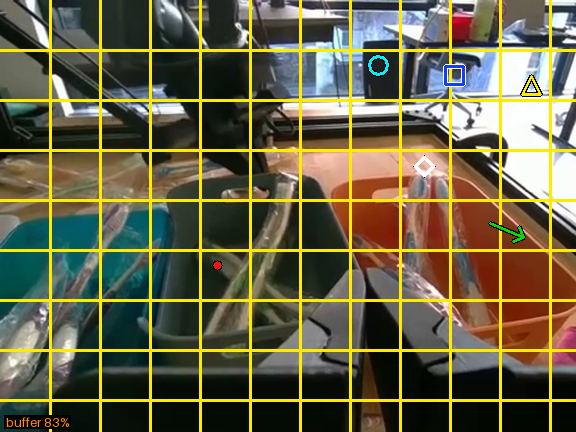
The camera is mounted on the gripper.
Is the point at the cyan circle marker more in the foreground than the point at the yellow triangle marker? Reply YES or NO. YES.
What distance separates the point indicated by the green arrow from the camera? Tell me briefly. About 0.29 m.
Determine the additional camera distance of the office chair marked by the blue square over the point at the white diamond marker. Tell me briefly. About 2.61 m.
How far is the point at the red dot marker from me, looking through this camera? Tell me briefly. Somewhere near 0.37 m.
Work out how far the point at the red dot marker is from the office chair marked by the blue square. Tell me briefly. Roughly 3.46 m.
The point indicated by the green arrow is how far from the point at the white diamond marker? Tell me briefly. Estimated: 0.33 m.
